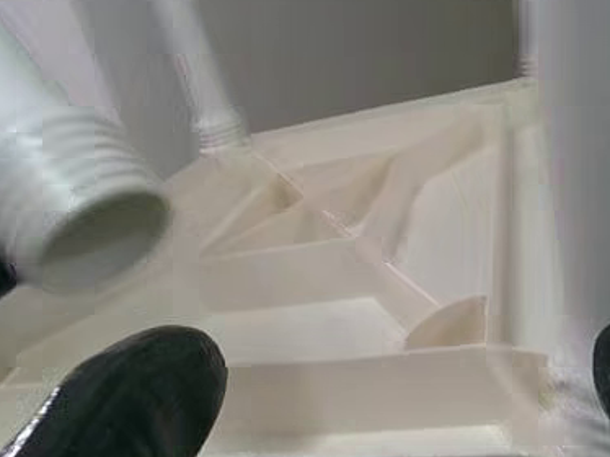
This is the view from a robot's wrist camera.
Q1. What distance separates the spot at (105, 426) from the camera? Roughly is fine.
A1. 3 in

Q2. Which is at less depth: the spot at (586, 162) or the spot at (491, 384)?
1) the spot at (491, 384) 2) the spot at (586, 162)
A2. 2

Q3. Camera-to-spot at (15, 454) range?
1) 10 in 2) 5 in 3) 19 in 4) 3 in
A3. 4

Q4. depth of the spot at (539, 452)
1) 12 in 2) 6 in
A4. 2

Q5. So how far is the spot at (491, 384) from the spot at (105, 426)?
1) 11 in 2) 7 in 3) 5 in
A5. 3

